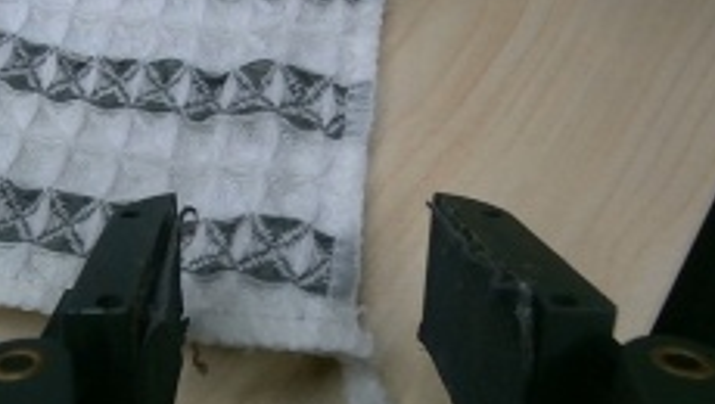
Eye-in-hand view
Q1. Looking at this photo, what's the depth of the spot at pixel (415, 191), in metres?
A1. about 0.129 m

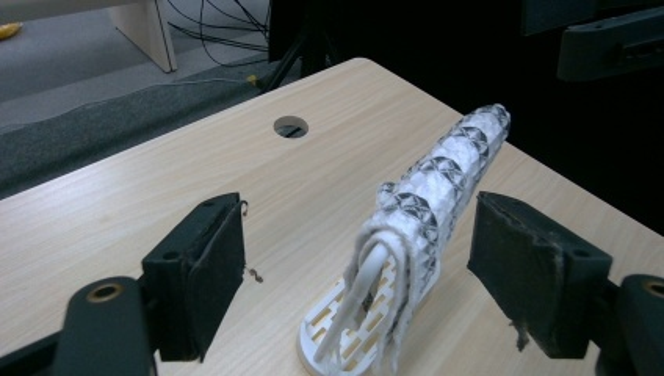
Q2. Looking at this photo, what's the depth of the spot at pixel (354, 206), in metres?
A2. about 0.400 m

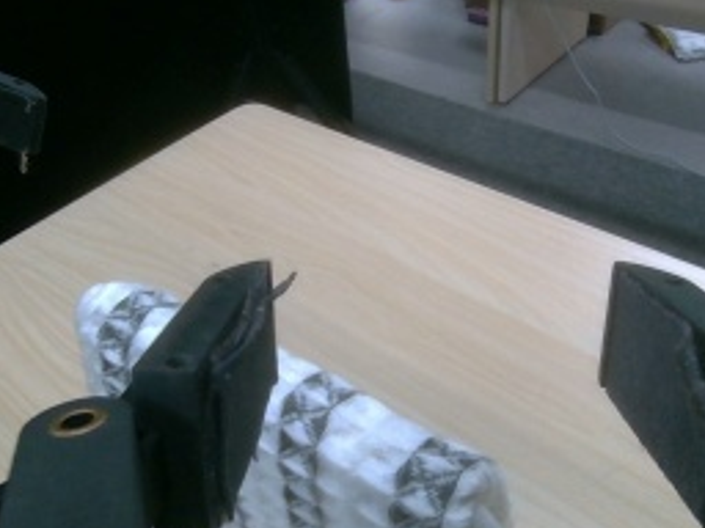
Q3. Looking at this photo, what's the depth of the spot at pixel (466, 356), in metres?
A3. about 0.395 m

